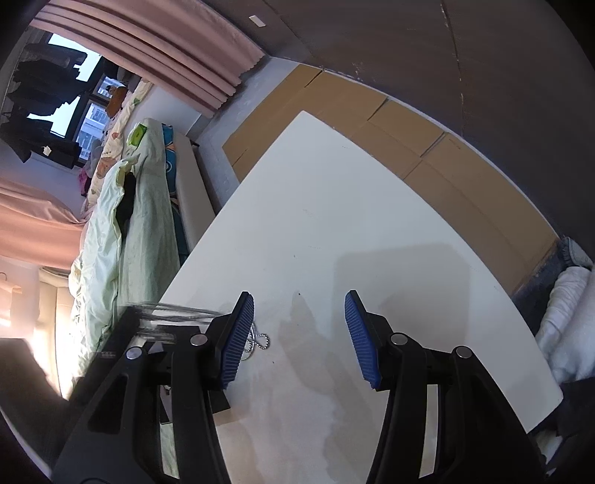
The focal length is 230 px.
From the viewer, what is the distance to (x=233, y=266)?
0.247 m

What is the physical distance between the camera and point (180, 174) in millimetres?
931

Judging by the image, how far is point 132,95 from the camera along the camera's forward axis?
1.034 metres

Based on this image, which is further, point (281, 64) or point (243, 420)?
point (281, 64)

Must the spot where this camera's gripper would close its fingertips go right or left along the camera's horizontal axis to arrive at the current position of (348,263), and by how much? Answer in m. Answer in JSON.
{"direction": "right", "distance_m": 0.037}

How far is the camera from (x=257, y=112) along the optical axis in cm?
113.1

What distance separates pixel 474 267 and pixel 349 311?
86mm

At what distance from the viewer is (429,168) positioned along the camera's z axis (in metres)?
0.553

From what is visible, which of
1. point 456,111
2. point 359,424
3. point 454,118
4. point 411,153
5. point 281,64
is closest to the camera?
point 359,424

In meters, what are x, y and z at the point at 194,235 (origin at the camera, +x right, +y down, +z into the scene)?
(-0.344, -0.011, 0.704)

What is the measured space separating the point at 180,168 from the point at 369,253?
107.9 centimetres

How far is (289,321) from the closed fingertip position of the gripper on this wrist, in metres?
0.071

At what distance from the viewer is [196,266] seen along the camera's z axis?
294 mm

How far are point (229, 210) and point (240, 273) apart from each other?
85 millimetres

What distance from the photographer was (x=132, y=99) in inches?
40.91

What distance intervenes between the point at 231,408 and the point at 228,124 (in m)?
1.481

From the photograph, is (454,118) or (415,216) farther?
(454,118)

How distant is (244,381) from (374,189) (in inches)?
8.82

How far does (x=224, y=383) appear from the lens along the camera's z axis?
65mm

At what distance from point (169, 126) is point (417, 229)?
5.431 ft

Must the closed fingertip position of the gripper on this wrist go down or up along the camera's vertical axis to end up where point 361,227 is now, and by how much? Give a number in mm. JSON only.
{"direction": "up", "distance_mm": 45}

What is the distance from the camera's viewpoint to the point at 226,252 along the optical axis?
26.0cm

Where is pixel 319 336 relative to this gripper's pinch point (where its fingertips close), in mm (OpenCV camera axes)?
(16, 41, 41)

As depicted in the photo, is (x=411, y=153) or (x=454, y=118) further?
(x=411, y=153)

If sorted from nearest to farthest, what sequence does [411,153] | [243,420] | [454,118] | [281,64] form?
[243,420] < [454,118] < [411,153] < [281,64]

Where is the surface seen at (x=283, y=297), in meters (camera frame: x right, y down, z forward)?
(-0.013, 0.052, 0.199)

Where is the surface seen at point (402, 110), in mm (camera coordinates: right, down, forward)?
(356, -439, 636)
